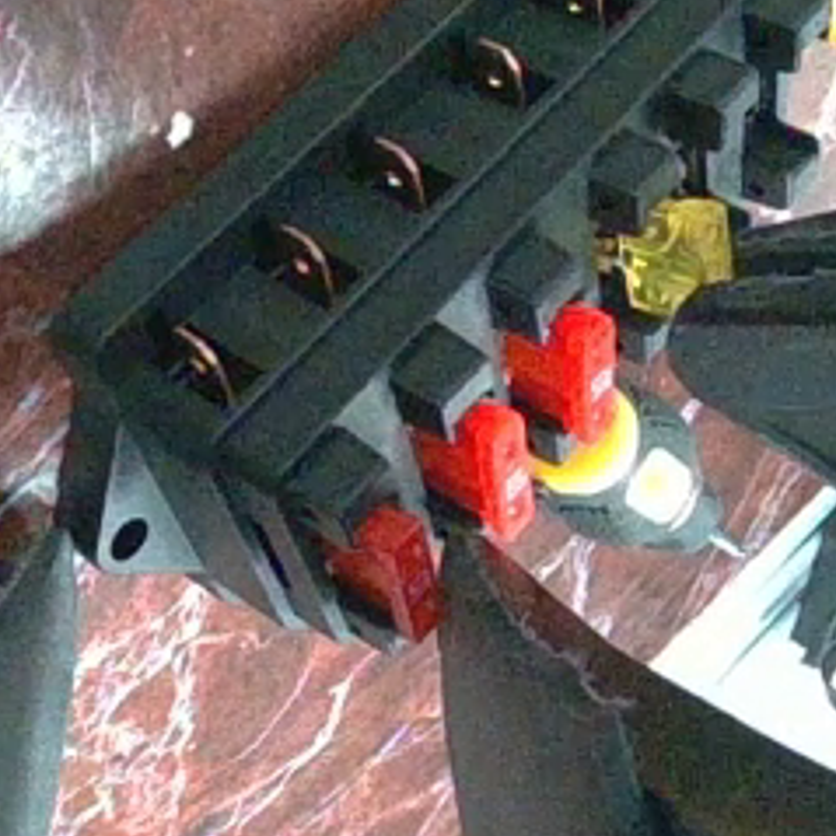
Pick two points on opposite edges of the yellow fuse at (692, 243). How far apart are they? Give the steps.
Real span ≈ 1.3 cm
Endpoints: (627, 283), (729, 221)
Apparent span = √((729 - 627)² + (283 - 221)²) = 119 px
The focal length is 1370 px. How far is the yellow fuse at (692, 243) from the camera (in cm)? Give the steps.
Distance from the camera = focal length · real span / apparent span = 1370 · 1.3 / 119 = 15.0 cm
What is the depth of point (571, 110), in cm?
14.5
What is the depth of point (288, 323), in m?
0.135
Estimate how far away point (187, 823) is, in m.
0.202
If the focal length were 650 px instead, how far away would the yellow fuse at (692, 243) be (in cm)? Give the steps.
Distance from the camera = focal length · real span / apparent span = 650 · 1.3 / 119 = 7.1 cm
